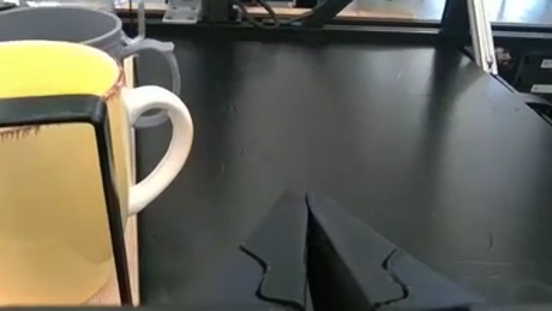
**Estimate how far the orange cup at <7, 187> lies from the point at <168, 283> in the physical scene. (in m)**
About 0.15 m, straight-line.

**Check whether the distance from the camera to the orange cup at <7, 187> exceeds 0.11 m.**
yes

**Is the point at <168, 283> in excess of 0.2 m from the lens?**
yes

